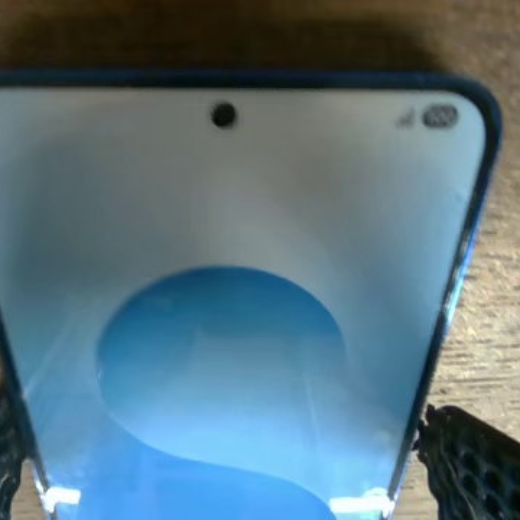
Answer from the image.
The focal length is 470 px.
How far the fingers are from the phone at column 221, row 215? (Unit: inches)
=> approx 2.0 in
